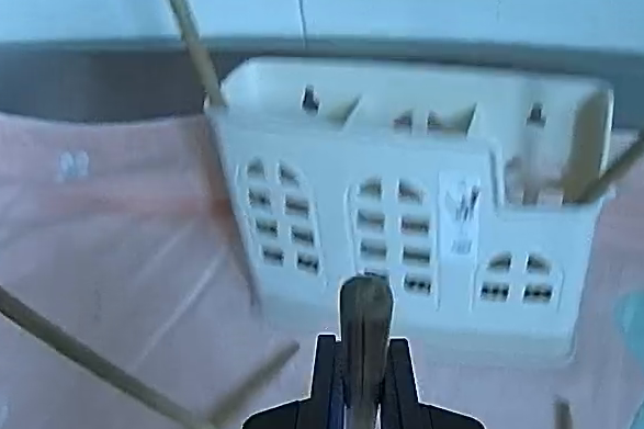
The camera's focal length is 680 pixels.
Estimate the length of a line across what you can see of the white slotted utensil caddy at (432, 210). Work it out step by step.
Physical size ~ 18.5 cm
Opposite edges: (229, 193), (595, 224)
Size in pixels = sqrt((595 - 229)**2 + (224 - 193)**2) = 367 px
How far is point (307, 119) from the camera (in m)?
0.374
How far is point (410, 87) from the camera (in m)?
0.348
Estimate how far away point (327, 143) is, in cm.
30.5
